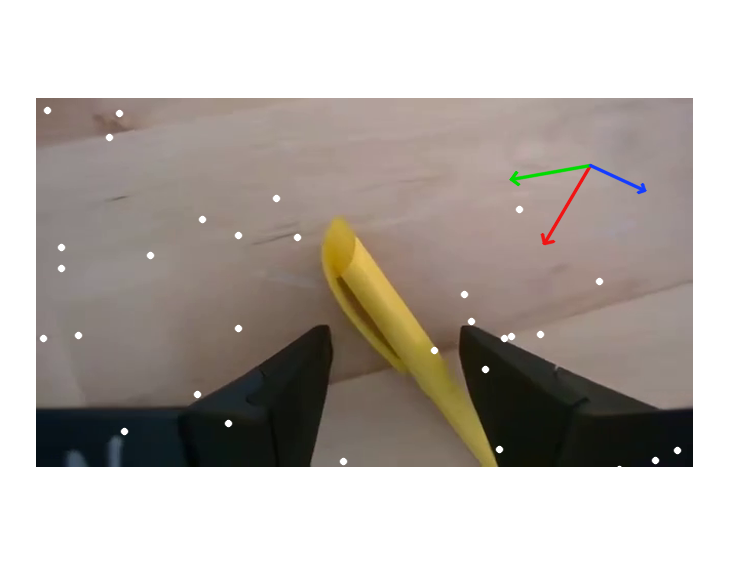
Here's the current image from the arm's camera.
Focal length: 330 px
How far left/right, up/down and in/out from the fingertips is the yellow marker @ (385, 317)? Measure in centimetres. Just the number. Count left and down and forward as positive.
0.5, -1.4, -1.0
